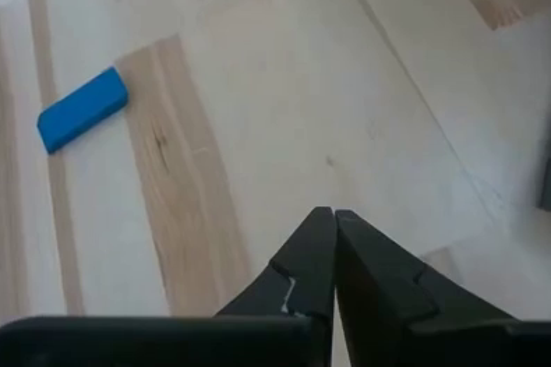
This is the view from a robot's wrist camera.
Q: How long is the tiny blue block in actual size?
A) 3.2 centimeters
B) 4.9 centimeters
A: B)
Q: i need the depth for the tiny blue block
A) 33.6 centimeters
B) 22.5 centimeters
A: B)
